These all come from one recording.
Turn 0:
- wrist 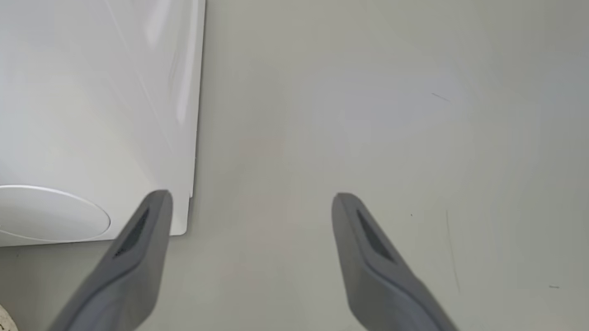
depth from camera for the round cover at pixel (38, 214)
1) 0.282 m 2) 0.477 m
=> 1
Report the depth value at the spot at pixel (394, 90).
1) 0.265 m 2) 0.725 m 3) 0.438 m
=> 3
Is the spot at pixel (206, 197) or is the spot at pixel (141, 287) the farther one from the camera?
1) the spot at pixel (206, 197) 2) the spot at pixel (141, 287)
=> 1
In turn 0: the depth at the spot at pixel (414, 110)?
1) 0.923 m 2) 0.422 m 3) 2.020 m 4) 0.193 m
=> 2
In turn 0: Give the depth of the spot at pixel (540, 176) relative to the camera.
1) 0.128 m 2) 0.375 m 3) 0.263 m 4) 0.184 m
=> 2
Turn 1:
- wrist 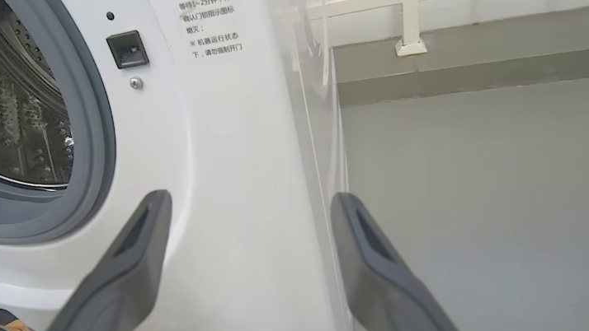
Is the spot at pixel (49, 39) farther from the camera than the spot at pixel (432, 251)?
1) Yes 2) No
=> 2
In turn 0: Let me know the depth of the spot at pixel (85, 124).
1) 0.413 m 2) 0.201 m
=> 2
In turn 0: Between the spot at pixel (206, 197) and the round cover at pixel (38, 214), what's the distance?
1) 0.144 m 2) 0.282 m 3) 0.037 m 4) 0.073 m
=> 1
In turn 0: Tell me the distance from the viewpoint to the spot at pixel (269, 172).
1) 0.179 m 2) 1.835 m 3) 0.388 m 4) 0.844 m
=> 3
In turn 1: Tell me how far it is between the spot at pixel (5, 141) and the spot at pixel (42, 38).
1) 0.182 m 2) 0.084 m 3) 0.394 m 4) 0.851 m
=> 3
